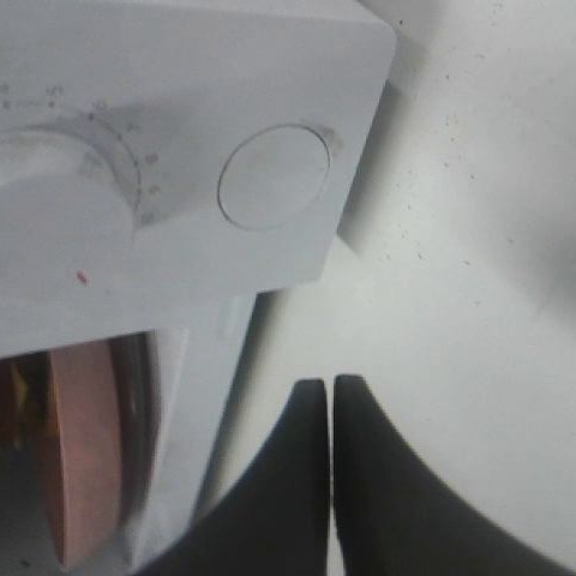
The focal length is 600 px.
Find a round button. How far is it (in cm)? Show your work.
Location: (275, 174)
Edges: (224, 212), (323, 141)
Span in the image = sqrt((323 - 224)^2 + (212 - 141)^2) = 122 px
Real span: about 3.4 cm
Depth = focal length * real span / span in the image = 600 * 3.4 / 122 = 16.7 cm
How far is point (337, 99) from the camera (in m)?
0.162
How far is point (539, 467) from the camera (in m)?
0.154
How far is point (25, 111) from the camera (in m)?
0.125
